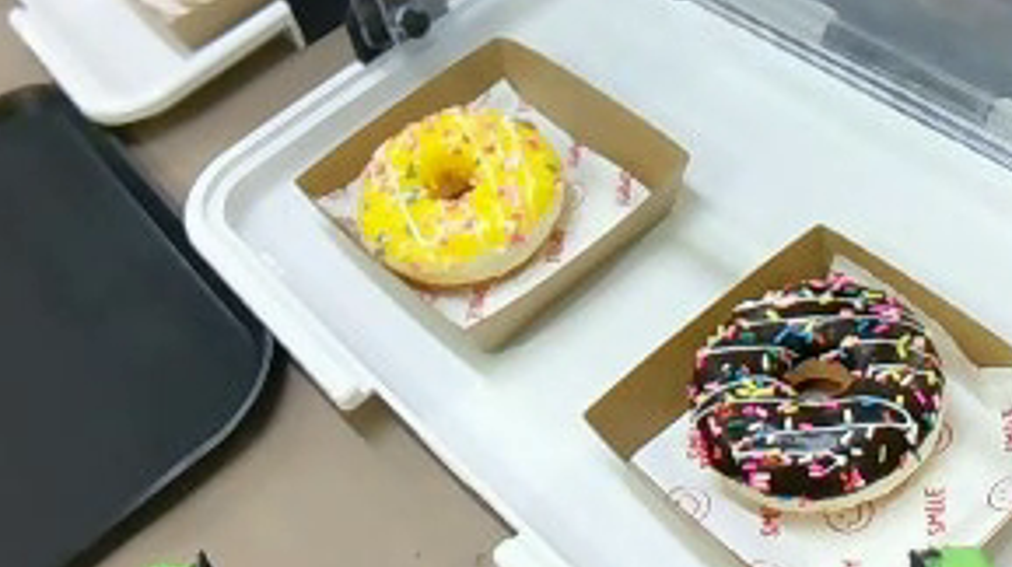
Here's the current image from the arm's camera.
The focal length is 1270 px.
1. Should a gripper that must stay clear of the chocolate donut seen at <821, 386> avoid moving right from the yellow donut seen at <460, 194>, as seen by the camera?
yes
2. If the gripper drifted off the yellow donut seen at <460, 194> and ended up over the chocolate donut seen at <821, 386>, which way did it drift, left or right?
right
3. If this picture were rotated 90 degrees counterclockwise, which of the yellow donut seen at <460, 194> or the chocolate donut seen at <821, 386> would be further left?
the yellow donut
